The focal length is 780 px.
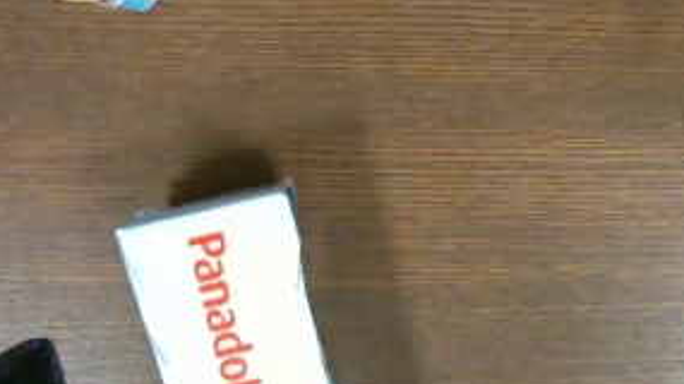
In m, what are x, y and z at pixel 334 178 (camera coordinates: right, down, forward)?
(-0.002, -0.005, 0.262)

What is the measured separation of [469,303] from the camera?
26.5 cm

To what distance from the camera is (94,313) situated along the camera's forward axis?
10.91 inches

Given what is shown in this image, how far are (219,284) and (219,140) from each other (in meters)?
0.05

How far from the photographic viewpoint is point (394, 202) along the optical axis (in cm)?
26.2

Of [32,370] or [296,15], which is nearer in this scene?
[32,370]

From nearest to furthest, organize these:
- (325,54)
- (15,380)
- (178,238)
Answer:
(15,380) < (178,238) < (325,54)

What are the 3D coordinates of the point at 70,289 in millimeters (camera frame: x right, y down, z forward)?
(-88, 31, 276)

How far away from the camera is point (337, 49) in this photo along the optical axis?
255 mm

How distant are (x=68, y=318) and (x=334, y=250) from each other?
91 mm

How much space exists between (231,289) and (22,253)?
0.270 feet

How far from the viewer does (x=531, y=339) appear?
26.6 cm

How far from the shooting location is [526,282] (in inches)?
10.33

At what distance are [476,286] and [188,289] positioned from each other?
0.09 meters

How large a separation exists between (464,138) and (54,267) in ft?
0.47

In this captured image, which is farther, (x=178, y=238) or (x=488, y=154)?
(x=488, y=154)

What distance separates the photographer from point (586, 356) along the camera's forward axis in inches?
10.43

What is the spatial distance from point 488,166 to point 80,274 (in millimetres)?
139

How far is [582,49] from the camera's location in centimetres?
24.8

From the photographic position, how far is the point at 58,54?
0.26 meters

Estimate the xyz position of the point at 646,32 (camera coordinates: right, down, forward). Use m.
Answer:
(0.101, -0.053, 0.245)

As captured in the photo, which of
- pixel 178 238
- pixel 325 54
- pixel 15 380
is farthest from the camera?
pixel 325 54
